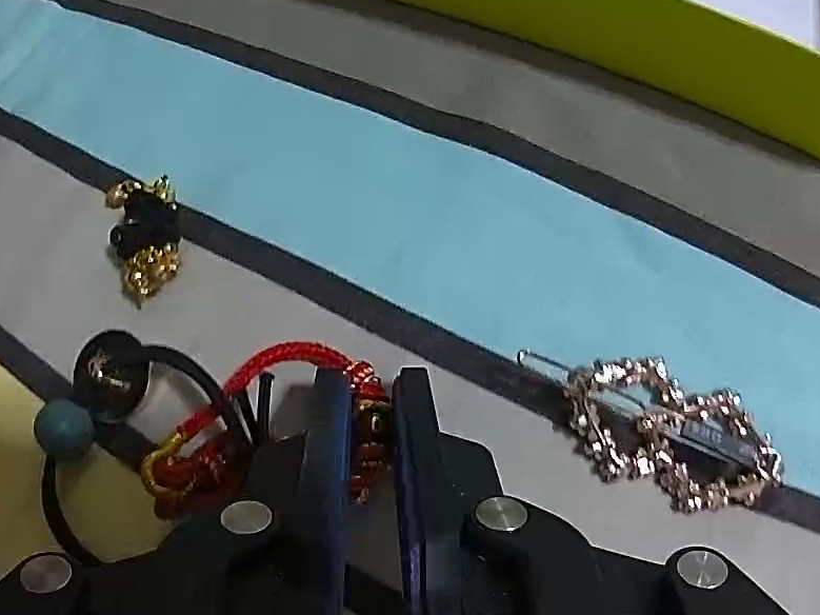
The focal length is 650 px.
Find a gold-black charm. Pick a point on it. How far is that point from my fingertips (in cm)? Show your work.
Where the fingertips would meet: at (370, 405), depth ≈ 12.9 cm
Gold-black charm: at (148, 235), depth ≈ 14.0 cm
Forward = object depth − fingertip depth = 14.0 − 12.9 = 1.1 cm
Right of the fingertips ≈ -4.9 cm
Down from the fingertips ≈ -3.5 cm
Straight-line distance = √(forward² + right² + down²) = √(1.1² + (-4.9)² + (-3.5)²) = 6.1 cm
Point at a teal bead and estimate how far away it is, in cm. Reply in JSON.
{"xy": [61, 424], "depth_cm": 12.0}
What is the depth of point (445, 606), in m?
0.066
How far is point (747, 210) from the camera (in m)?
0.140
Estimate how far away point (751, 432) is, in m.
0.113
